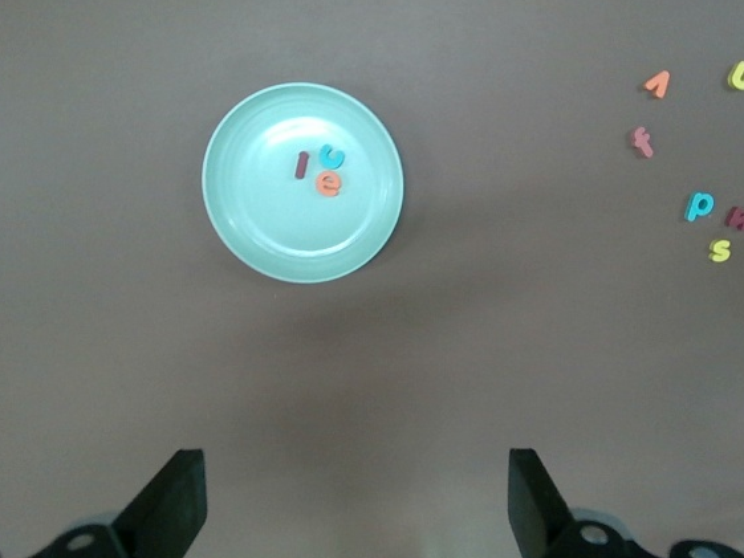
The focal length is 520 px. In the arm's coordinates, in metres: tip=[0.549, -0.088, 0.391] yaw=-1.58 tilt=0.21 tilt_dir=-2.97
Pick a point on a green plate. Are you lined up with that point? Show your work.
Green plate: at (297, 233)
Spot straight below the gripper: (366, 218)
Gap right in the picture ~ -0.072 m
Gap up in the picture ~ -0.015 m
Picture right, in the arm's axes = (cos(yaw), sin(yaw)) = (cos(-1.58), sin(-1.58)) = (-0.009, -1.000)
Picture up, in the arm's axes = (-sin(yaw), cos(yaw)) = (1.000, -0.009)
Move = gap right * picture right + gap up * picture up = -0.072 * (-0.009, -1.000) + (-0.015) * (1.000, -0.009) = (-0.014, 0.072) m
New position = tip + move = (0.549, -0.088) + (-0.014, 0.072) = (0.535, -0.016) m
Distance to move = sqrt((-0.014)**2 + 0.072**2) = 0.073 m
Lined up (within 0.02 m)? 0.073 >= 0.02, so no
